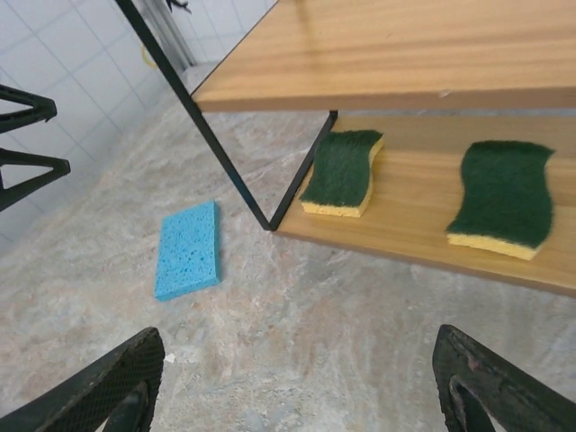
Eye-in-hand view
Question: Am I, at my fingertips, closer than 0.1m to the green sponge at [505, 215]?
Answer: no

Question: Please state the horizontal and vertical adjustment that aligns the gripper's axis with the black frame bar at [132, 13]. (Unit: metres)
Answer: left 0.104m / up 0.091m

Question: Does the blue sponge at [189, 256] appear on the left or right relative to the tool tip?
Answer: left

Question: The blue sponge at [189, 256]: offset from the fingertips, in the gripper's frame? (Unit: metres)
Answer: left 0.121m / down 0.142m / forward 0.267m

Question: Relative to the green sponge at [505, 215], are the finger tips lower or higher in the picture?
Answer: lower

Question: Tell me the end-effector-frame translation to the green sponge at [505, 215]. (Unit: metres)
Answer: right 0.165m / down 0.048m / forward 0.181m

